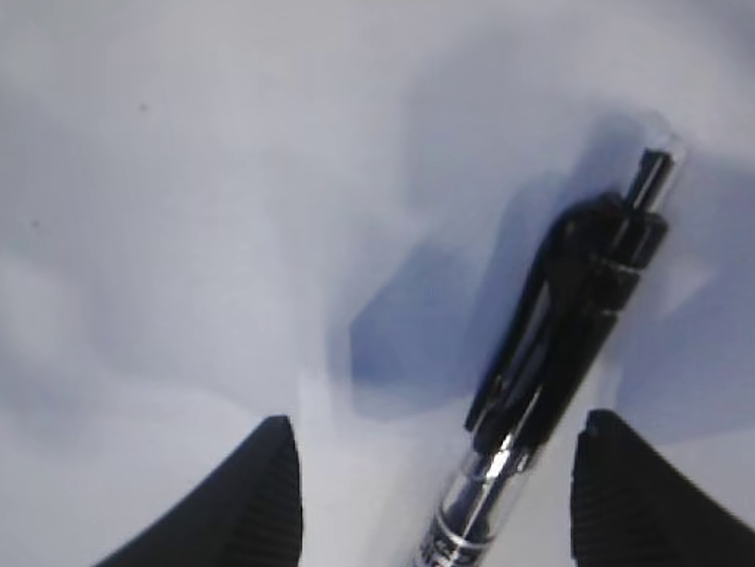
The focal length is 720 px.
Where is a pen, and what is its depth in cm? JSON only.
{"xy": [597, 250], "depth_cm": 10.9}
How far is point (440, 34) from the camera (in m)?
0.11
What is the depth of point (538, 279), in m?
0.11
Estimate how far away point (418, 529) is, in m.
0.14
